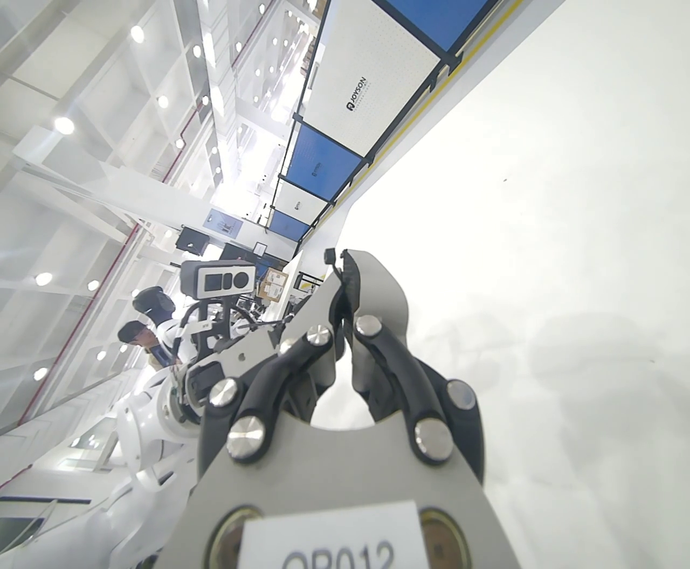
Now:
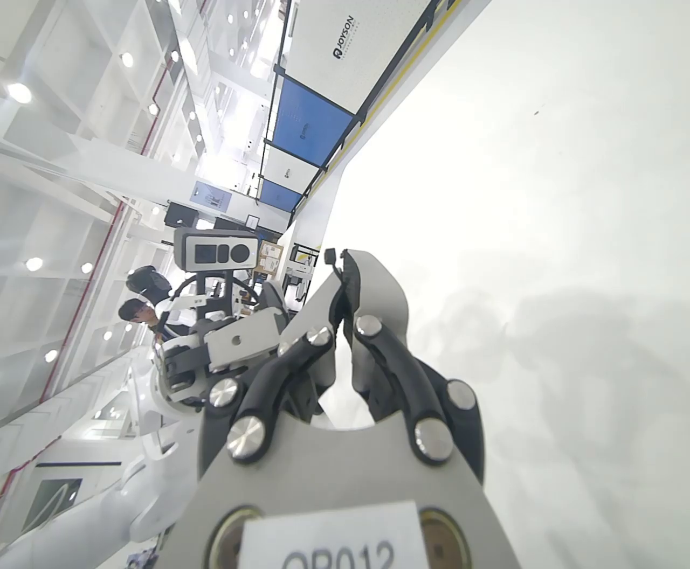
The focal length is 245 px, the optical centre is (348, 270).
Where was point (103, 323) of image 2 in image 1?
[99, 342]
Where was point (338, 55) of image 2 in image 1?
[351, 107]
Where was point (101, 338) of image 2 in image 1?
[94, 357]
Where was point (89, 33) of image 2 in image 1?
[132, 78]
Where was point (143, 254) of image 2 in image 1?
[149, 275]
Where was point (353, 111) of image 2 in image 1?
[362, 154]
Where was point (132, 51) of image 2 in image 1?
[168, 95]
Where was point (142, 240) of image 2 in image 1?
[151, 261]
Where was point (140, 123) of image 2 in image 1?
[166, 154]
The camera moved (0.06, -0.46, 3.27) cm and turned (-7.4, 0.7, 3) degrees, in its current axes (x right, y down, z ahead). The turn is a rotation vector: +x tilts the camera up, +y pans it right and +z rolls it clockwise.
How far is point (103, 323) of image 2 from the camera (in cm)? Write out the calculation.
Same point in image 1: (99, 342)
Lens distortion: too large to triangulate
Estimated depth: about 585.4 cm
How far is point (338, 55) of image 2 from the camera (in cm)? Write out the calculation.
Same point in image 1: (351, 107)
Lens distortion: small
Corrected for the turn = (351, 107) rotated by (7.4, -0.7, -3) degrees = (338, 57)
Shift in y = 57 - 55 = 2 px, too small to triangulate
Estimated depth: about 226.0 cm
